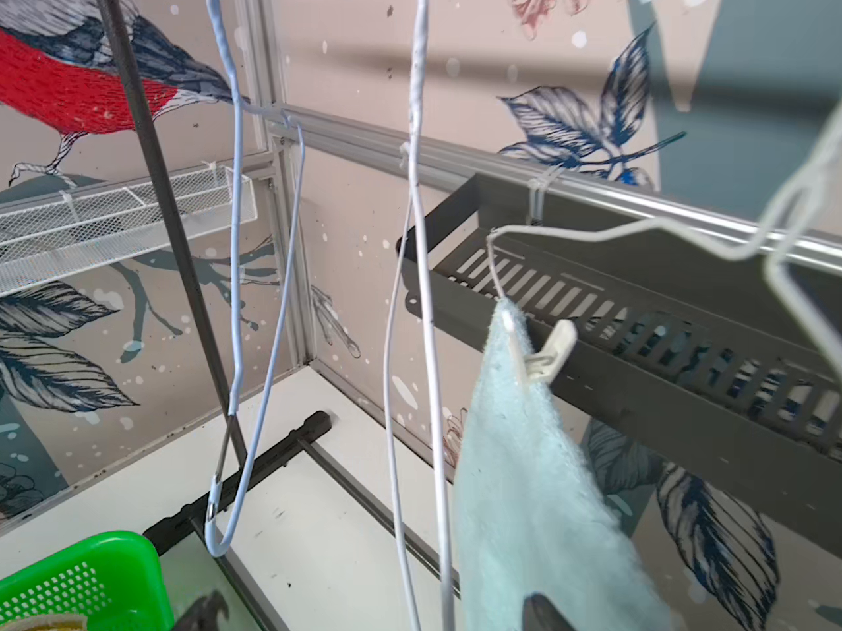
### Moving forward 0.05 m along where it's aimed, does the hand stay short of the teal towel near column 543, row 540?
yes

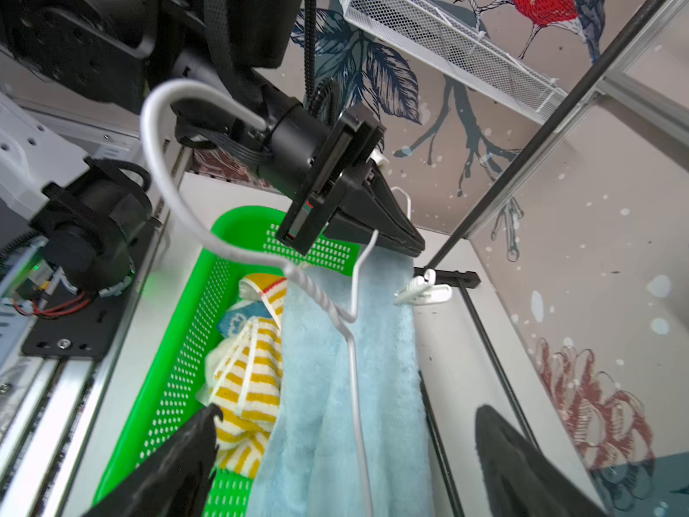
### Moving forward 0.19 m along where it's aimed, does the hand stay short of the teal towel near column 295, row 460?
no

